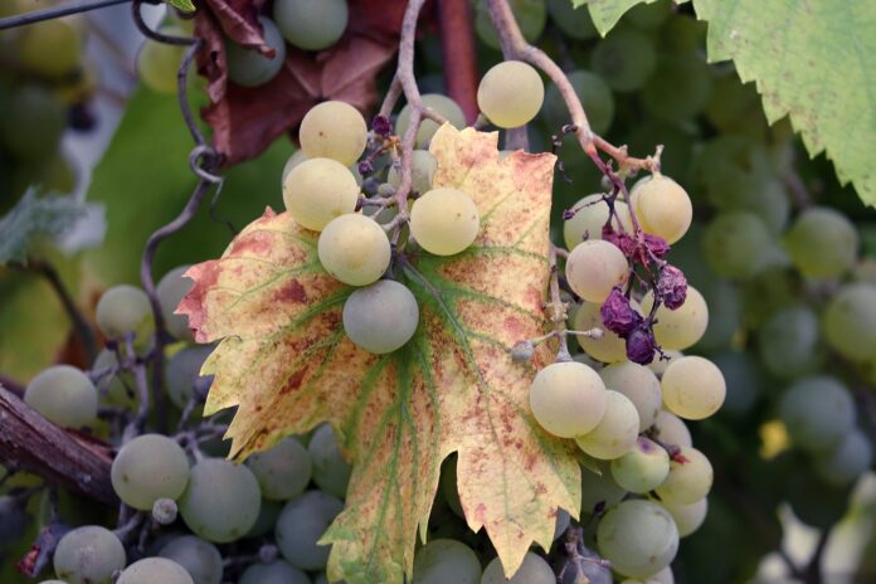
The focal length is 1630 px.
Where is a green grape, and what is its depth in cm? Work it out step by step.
Position in the image: (223, 497)
Edges: (215, 541), (224, 460)
Size in the image = sqrt((224 - 215)^2 + (541 - 460)^2) = 81 px
True size ≈ 1.7 cm
Depth = focal length * true size / size in the image = 1630 * 1.7 / 81 = 34.2 cm
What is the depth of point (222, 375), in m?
0.299
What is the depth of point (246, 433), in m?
0.307
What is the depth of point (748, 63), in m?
0.333
